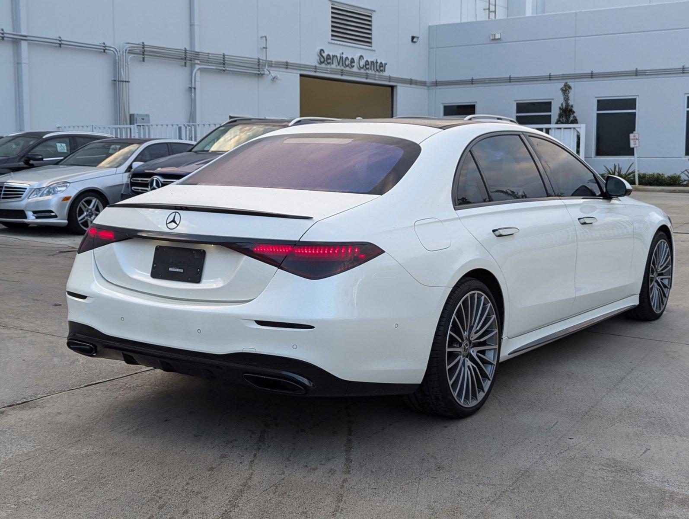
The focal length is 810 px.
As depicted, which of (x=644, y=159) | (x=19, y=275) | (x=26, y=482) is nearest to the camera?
(x=26, y=482)

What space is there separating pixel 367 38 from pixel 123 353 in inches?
1065

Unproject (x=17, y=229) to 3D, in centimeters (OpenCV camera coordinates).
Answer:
(-544, -49, 1348)

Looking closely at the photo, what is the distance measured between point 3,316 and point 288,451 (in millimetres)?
3664

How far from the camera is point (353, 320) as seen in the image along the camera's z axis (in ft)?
11.7

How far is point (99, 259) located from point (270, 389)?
3.91 ft

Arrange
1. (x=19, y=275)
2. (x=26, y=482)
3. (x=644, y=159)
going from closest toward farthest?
1. (x=26, y=482)
2. (x=19, y=275)
3. (x=644, y=159)

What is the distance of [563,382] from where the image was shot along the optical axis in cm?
508

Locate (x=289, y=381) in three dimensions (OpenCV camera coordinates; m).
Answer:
(-0.24, 0.54, 3.58)

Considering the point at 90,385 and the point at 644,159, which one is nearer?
the point at 90,385

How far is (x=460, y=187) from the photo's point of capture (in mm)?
4453

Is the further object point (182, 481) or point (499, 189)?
point (499, 189)

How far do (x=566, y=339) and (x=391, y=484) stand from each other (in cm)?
319

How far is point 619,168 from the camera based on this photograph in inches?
1123

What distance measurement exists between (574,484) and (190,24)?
21971 millimetres

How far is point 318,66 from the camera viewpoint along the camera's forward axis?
27.6 m

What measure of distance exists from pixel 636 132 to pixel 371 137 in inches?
1018

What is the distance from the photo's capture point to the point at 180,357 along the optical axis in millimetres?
3766

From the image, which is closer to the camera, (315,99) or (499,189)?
(499,189)

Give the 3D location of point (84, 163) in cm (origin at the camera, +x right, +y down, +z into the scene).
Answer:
(-443, -163, 1380)

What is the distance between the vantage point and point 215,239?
12.1 ft

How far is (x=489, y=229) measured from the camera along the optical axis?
14.6 ft

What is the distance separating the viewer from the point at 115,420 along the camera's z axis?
4.27 m
